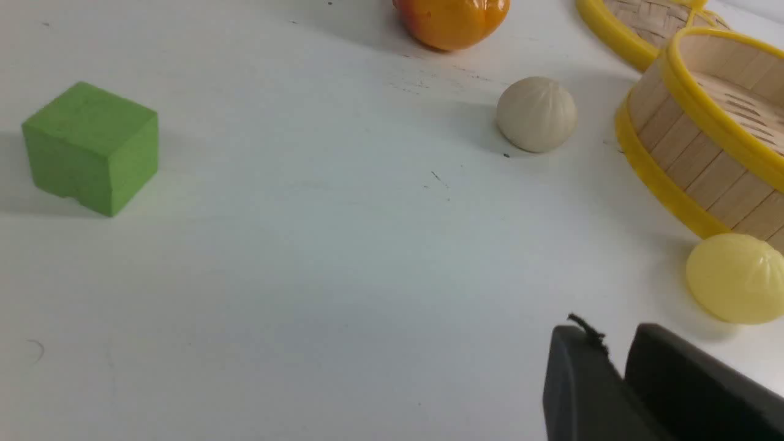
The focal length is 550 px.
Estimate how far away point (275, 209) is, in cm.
25.9
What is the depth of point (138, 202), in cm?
23.7
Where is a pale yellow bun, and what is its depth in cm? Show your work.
Position in the image: (735, 278)
Opposite edges: (733, 233), (733, 323)
Span in the image = 323 - 233 = 90 px
Actual span: about 4.9 cm
Depth = focal length * actual span / span in the image = 550 * 4.9 / 90 = 29.9 cm
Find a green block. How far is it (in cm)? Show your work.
Position in the image: (92, 147)
Opposite edges: (68, 198), (111, 92)
Span in the image = sqrt((111 - 68)^2 + (198 - 92)^2) = 114 px
Actual span: about 4.6 cm
Depth = focal length * actual span / span in the image = 550 * 4.6 / 114 = 22.2 cm
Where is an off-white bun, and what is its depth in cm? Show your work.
Position in the image: (537, 114)
Opposite edges: (506, 138), (567, 90)
Span in the image = sqrt((567 - 506)^2 + (138 - 90)^2) = 78 px
Actual span: about 4.7 cm
Depth = focal length * actual span / span in the image = 550 * 4.7 / 78 = 33.1 cm
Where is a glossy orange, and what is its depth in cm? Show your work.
Position in the image: (451, 21)
Opposite edges: (405, 26), (498, 26)
Span in the image = 498 - 405 = 93 px
Actual span: about 6.6 cm
Depth = focal length * actual span / span in the image = 550 * 6.6 / 93 = 39.0 cm
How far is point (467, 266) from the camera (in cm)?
27.4
